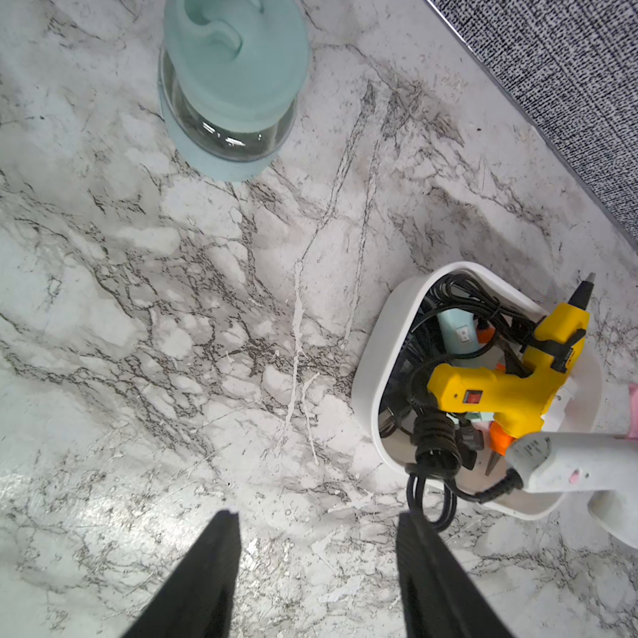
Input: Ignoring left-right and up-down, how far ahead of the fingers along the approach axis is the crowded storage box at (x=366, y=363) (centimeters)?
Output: 19.6
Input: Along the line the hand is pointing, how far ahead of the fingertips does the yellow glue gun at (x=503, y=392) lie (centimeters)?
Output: 14.5
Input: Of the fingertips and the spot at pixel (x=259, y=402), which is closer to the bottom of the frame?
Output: the fingertips
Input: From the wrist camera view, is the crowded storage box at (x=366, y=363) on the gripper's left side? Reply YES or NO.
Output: NO
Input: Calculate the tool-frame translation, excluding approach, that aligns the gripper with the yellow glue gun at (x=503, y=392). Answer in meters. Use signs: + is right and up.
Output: [0.136, -0.067]
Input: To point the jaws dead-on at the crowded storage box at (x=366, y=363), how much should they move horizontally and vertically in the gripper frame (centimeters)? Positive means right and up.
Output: [4.7, -7.7]
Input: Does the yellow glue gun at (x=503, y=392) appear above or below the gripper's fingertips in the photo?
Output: above
